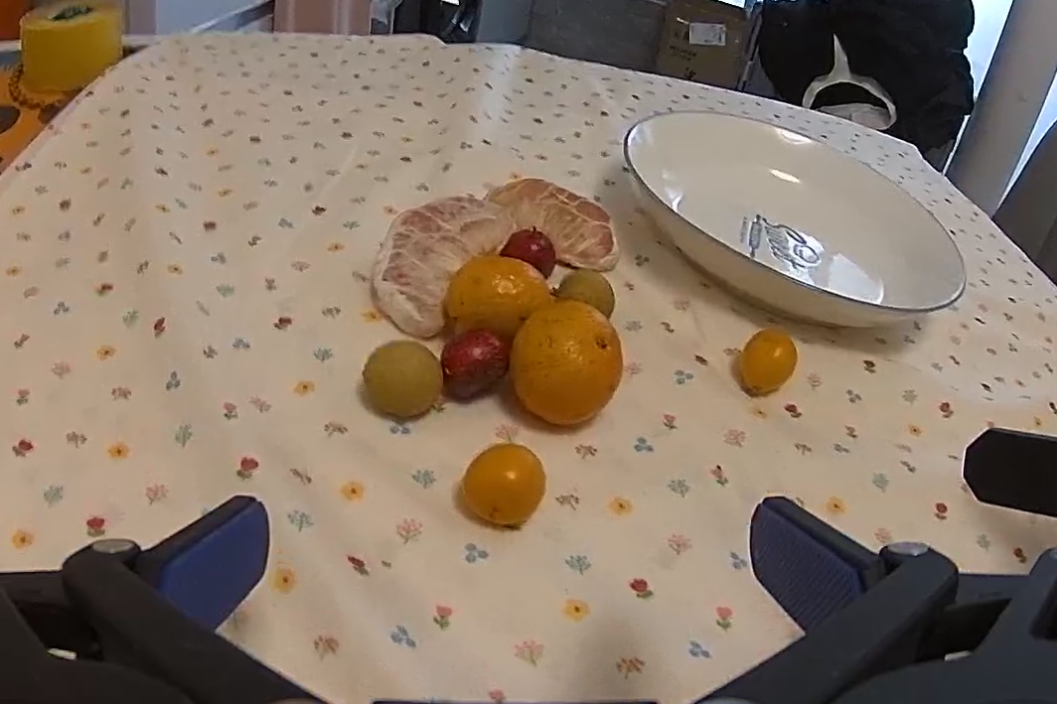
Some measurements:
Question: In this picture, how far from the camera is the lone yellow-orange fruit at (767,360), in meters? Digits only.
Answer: 0.298

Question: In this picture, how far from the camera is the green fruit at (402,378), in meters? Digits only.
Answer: 0.251

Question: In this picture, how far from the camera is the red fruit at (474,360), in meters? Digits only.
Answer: 0.262

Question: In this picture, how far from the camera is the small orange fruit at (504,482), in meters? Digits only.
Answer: 0.224

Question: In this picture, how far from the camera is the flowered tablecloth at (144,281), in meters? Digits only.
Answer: 0.281

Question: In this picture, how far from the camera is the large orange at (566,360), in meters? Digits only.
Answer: 0.251

